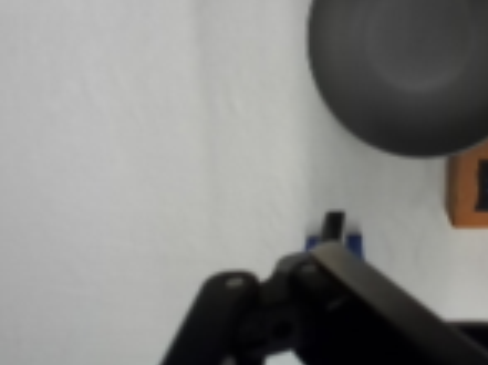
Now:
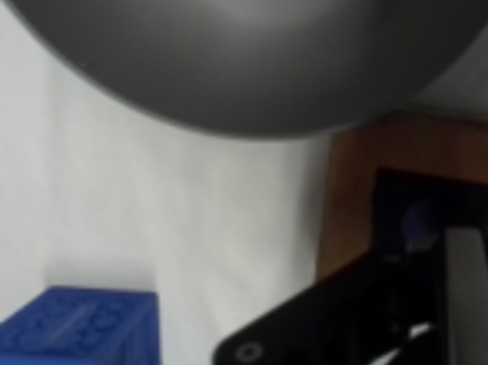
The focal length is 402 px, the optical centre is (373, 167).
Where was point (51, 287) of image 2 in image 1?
[308, 235]
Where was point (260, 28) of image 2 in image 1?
[410, 97]
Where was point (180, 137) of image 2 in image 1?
[371, 154]
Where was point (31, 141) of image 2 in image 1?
[298, 164]
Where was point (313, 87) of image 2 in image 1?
[446, 127]
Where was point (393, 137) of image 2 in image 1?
[485, 145]
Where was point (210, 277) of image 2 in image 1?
[388, 222]
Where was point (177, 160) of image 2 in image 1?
[369, 165]
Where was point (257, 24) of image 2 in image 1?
[408, 95]
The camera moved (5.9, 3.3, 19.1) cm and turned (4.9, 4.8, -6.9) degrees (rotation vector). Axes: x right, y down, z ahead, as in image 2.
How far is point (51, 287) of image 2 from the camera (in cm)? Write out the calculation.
Same point in image 1: (308, 235)
Lens distortion: small
Corrected for the turn = (308, 235) rotated by (-4.9, -4.8, 6.9) degrees = (261, 262)
Disparity in x = 261 - 51 = 210 px
Pixels from centre = 261 - 373 = -112 px
Depth = (focal length * move right - pixels from centre * move ahead) / disparity = (402 * 5.9 - (-112) * 19.1) / 210 = (2371.8 - (-2139.2)) / 210 = 4511 / 210 = 21.5 cm
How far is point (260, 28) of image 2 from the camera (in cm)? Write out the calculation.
Same point in image 1: (410, 97)
Lens distortion: small
Corrected for the turn = (410, 97) rotated by (-4.9, -4.8, 6.9) degrees = (382, 135)
Disparity in x = 382 - 260 = 122 px
Pixels from centre = 382 - 373 = 9 px
Depth = (focal length * move right - pixels from centre * move ahead) / disparity = (402 * 5.9 - 9 * 19.1) / 122 = (2371.8 - 171.9) / 122 = 2199.9 / 122 = 18.0 cm
